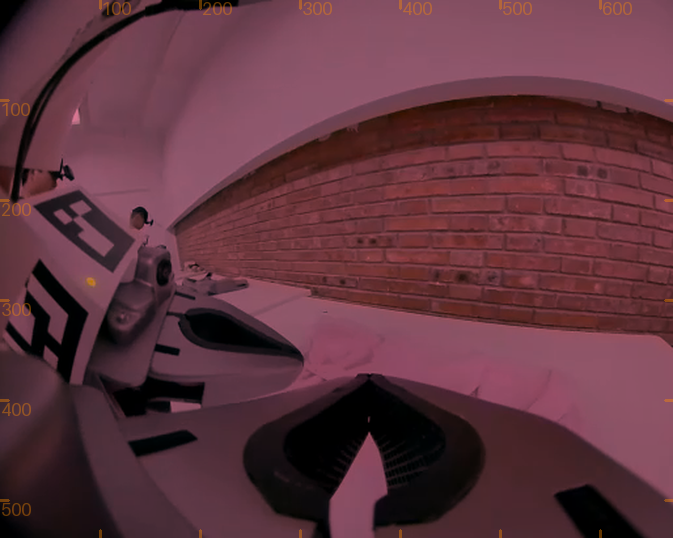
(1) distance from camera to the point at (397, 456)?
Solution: 7.1cm.
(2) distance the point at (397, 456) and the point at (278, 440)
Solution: 6.4cm.
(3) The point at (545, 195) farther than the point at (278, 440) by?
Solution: 21.9cm.
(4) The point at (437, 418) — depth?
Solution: 5.6cm.
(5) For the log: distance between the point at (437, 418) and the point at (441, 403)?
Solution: 1.2cm.
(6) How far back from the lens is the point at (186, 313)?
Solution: 12.1cm.
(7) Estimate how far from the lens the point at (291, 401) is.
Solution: 7.9cm.
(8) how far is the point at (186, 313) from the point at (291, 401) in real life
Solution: 9.7cm.
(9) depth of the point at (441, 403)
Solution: 6.6cm.
